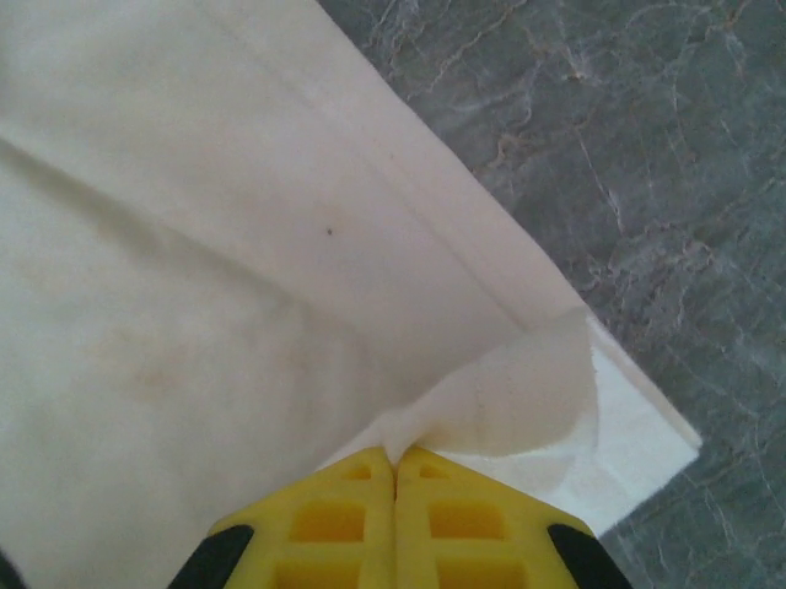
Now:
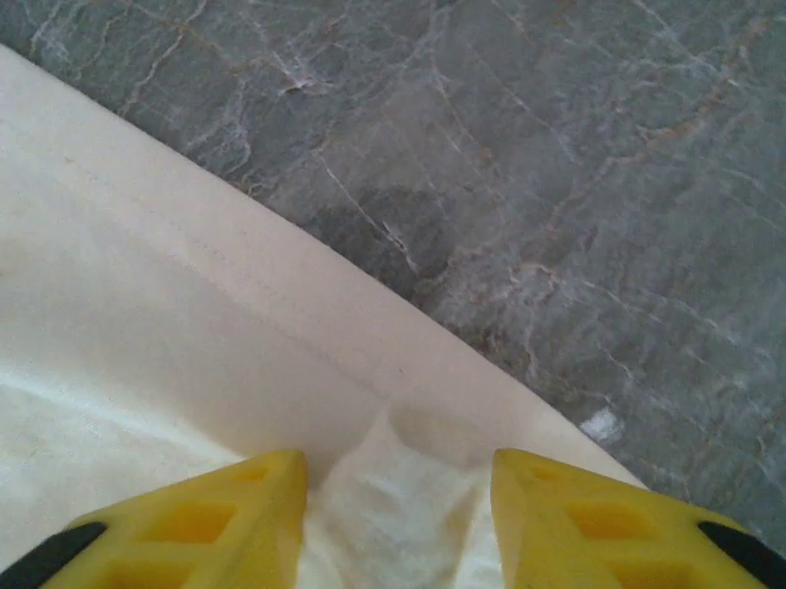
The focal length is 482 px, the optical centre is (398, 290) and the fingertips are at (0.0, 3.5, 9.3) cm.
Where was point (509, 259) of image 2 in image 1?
[685, 236]
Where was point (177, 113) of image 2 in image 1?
[486, 74]
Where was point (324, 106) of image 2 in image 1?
[592, 95]
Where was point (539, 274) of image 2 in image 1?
[702, 251]
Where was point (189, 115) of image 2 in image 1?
[494, 78]
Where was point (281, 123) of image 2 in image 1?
[558, 100]
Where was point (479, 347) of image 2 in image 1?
[648, 295]
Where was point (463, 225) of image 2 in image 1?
[662, 204]
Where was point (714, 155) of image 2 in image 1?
out of view
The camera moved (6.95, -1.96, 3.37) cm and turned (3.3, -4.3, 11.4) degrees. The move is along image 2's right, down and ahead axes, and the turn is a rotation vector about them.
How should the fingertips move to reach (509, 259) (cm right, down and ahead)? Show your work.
Match in image 1: (685, 236)
Lens distortion: small
Without the rotation = (685, 236) rotated by (-3.3, 4.3, -11.4) degrees = (719, 200)
Shift in x = 719 − 509 = 210 px
Pixels from centre = 719 − 398 = 321 px
Depth = (focal length × move right − pixels from centre × move ahead) / shift = (482 × 6.95 − 321 × 3.37) / 210 = (3349.9 − 1081.77) / 210 = 2268.13 / 210 = 10.8 cm
Right of the camera = (x − centre x) × depth / focal length = (509 − 398) × 10.8 / 482 = 2.5 cm
Down from the camera = (y − centre y) × depth / focal length = (259 − 290) × 10.8 / 482 = -0.7 cm
From the fingertips = (right, down, depth) − fingertips = (2.5, -0.7, 10.8) − (0.0, 3.5, 9.3) = (2.5, -4.2, 1.5) cm
If I closed now, would that point be between the fingertips? no
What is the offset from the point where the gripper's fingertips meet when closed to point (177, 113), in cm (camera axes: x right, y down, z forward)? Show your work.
Match in image 1: (486, 74)
Lens distortion: small
Without the rotation = (486, 74) rotated by (-3.3, 4.3, -11.4) degrees = (480, 87)
Shift in x = 480 − 177 = 303 px
Pixels from centre = 480 − 398 = 82 px
Depth = (focal length × move right − pixels from centre × move ahead) / shift = (482 × 6.95 − 82 × 3.37) / 303 = (3349.9 − 276.34) / 303 = 3073.56 / 303 = 10.1 cm
Right of the camera = (x − centre x) × depth / focal length = (177 − 398) × 10.1 / 482 = -4.6 cm
Down from the camera = (y − centre y) × depth / focal length = (113 − 290) × 10.1 / 482 = -3.7 cm
From the fingertips = (right, down, depth) − fingertips = (-4.6, -3.7, 10.1) − (0.0, 3.5, 9.3) = (-4.6, -7.2, 0.8) cm
If I closed now, would that point be between the fingertips? no
